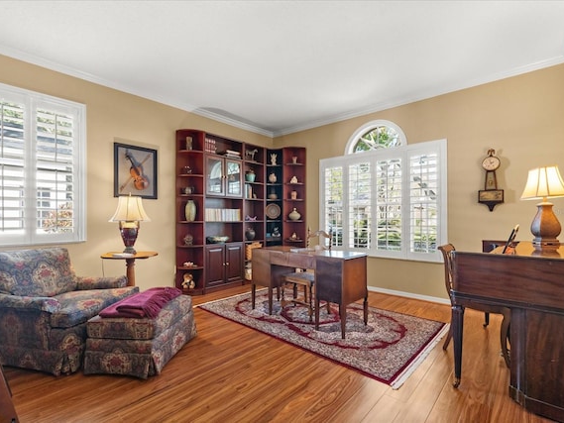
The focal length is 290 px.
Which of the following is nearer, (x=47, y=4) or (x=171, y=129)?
(x=47, y=4)

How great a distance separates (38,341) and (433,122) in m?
5.07

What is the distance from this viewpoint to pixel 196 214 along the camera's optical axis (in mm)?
4640

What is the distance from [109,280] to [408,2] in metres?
3.77

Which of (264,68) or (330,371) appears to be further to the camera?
(264,68)

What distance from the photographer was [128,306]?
2.21 meters

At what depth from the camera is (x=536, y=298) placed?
182 centimetres

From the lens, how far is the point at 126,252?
3354mm

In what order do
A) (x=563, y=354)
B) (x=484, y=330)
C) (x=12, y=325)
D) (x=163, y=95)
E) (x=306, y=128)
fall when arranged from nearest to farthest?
(x=563, y=354)
(x=12, y=325)
(x=484, y=330)
(x=163, y=95)
(x=306, y=128)

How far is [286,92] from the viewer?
424cm

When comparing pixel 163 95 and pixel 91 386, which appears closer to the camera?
pixel 91 386

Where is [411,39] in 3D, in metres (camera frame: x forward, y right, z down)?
(2.95, 1.30, -1.73)

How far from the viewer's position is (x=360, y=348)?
2642 millimetres

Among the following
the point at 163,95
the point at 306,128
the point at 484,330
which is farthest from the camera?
the point at 306,128

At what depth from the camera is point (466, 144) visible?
12.9 ft

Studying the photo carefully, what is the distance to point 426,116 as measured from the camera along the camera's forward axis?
4284mm

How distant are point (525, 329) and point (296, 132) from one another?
4789mm

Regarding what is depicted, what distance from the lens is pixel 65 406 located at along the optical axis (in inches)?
71.3

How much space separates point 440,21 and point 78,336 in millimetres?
4102

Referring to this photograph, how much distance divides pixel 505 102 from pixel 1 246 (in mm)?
6018

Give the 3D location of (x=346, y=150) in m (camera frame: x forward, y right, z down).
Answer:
(5.09, 1.11, -1.07)

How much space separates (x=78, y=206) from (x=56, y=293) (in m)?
1.22

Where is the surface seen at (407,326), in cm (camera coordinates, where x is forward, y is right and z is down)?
(318, 136, 124)
